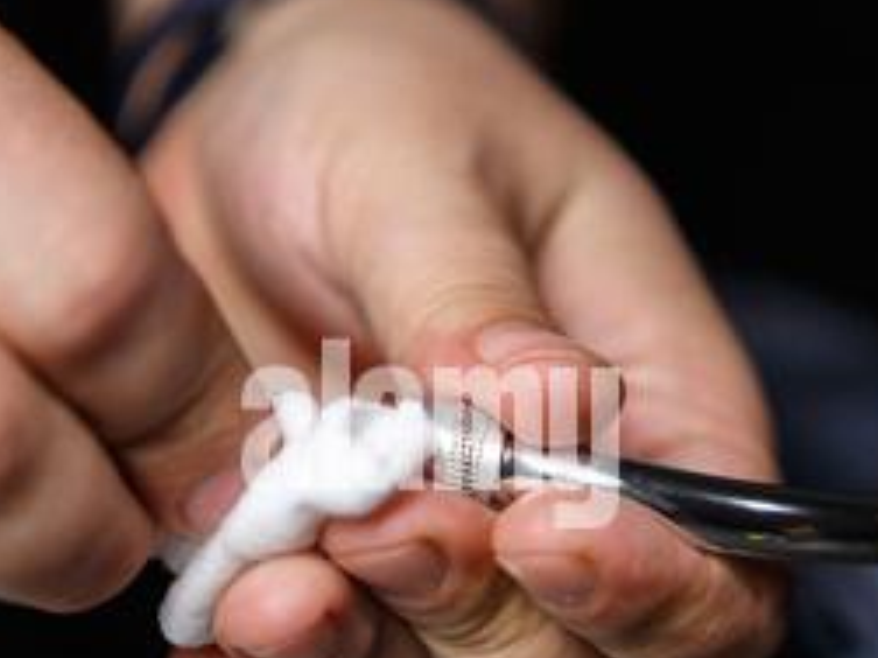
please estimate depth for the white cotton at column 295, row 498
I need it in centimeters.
35.3 cm.
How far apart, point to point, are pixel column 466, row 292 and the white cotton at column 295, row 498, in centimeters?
4.2 cm.
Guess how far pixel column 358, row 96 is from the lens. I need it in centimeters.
43.6 cm.
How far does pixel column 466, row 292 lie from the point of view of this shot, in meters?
0.376 m.
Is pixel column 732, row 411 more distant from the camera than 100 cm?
No.
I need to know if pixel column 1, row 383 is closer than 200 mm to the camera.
No.
